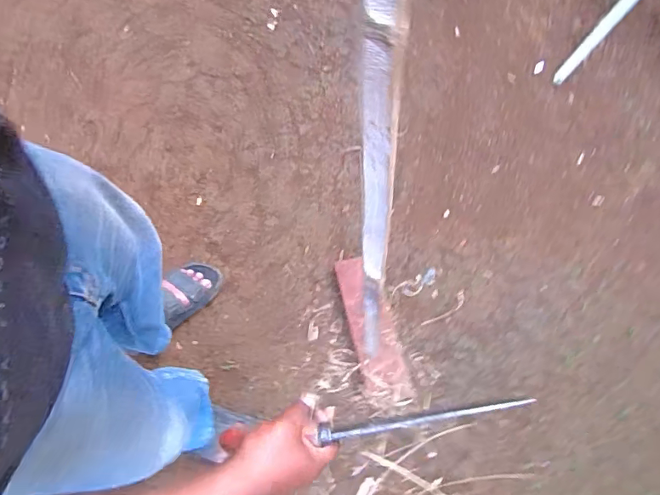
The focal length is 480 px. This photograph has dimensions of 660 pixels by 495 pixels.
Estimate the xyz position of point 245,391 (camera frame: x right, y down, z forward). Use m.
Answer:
(-0.204, 0.347, 1.151)

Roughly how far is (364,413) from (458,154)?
747 millimetres

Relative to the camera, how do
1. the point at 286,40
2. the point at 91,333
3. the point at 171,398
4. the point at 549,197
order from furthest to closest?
the point at 286,40 > the point at 549,197 > the point at 171,398 > the point at 91,333

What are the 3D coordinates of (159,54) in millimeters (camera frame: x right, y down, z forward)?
(-524, -594, 1470)

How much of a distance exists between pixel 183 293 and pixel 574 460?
1017 mm

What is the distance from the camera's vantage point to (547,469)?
44.11 inches

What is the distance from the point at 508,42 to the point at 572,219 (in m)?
0.61

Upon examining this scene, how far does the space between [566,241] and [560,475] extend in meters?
0.58

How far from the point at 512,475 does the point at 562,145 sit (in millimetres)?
903

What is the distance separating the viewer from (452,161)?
134.3cm

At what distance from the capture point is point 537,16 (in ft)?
5.02

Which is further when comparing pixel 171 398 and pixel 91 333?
pixel 171 398

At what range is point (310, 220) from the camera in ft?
4.24

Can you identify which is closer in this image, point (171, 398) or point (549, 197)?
point (171, 398)

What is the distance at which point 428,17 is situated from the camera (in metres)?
1.49

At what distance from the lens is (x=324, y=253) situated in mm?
1254

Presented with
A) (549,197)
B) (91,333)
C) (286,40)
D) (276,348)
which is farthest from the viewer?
(286,40)

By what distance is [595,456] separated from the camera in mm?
1127

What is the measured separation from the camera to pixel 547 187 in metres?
1.33

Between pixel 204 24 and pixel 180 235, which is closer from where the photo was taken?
pixel 180 235

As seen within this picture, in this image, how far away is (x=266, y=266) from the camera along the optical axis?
1.25m

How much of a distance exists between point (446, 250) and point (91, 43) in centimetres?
123.3

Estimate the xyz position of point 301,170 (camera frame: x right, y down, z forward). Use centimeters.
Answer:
(-8.0, -21.6, 134.1)
